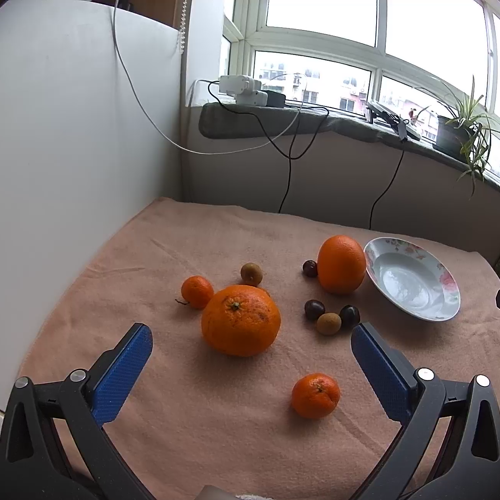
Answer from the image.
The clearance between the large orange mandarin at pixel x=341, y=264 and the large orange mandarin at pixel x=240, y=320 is 3.5 inches.
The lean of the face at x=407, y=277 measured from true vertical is 85°.
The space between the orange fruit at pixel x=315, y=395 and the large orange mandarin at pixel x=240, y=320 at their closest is 1.7 inches.
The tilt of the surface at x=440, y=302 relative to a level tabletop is 32°.
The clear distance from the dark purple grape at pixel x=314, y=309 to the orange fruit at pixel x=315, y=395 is 3.3 inches.
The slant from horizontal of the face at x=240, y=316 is 14°.
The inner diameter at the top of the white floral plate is 6.3 inches.
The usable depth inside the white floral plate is 1.1 inches.
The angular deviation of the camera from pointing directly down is 53°.
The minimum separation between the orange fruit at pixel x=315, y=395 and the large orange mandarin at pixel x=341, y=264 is 4.8 inches.
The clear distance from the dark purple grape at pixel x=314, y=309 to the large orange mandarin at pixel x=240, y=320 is 2.0 inches.
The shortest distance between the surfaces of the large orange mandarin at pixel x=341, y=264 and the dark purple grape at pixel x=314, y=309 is 1.0 inches.
